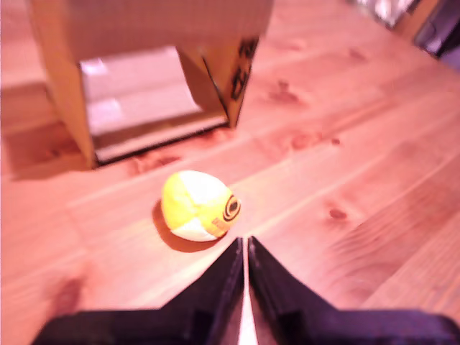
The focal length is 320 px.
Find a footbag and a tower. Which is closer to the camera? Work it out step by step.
Footbag: pixel (198, 205), depth: about 21.9 cm
Tower: pixel (143, 72), depth: about 30.7 cm
Compare the depths: 21.9 < 30.7
Closer to the camera: footbag
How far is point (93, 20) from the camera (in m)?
0.192
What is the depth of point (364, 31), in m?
0.569
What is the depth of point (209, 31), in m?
0.243
